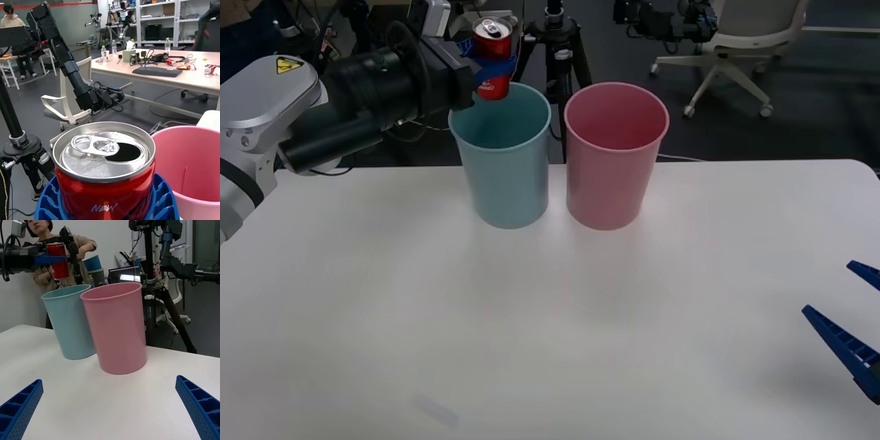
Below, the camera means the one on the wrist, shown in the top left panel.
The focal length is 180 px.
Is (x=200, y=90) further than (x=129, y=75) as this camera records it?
No

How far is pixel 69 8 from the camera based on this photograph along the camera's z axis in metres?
6.766

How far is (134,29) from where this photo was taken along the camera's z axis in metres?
7.069

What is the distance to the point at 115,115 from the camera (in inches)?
102.29

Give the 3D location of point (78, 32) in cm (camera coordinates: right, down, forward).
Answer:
(-123.6, -303.9, 714.5)

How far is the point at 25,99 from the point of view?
3.677 metres

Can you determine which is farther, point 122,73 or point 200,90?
point 122,73

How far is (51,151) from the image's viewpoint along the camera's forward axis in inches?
78.00

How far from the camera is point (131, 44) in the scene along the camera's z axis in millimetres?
2123

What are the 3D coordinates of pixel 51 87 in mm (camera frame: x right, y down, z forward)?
(-1336, -503, 4091)

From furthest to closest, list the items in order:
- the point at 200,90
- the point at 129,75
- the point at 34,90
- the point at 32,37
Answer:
the point at 34,90 > the point at 129,75 > the point at 200,90 > the point at 32,37

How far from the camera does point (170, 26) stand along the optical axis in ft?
20.680

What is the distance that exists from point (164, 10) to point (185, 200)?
7139 millimetres

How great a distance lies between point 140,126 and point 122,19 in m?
4.057

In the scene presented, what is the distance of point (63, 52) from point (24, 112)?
118.24 inches

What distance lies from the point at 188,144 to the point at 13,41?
411 millimetres

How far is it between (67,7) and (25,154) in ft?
24.570

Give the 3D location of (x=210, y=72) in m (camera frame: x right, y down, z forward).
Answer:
(0.819, -0.305, 1.476)

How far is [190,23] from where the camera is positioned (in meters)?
5.979

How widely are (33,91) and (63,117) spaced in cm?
262.5

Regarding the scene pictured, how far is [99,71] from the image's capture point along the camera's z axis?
6.782 ft

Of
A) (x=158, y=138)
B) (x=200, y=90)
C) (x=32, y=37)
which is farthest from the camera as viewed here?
(x=200, y=90)

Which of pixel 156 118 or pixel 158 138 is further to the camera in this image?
pixel 156 118
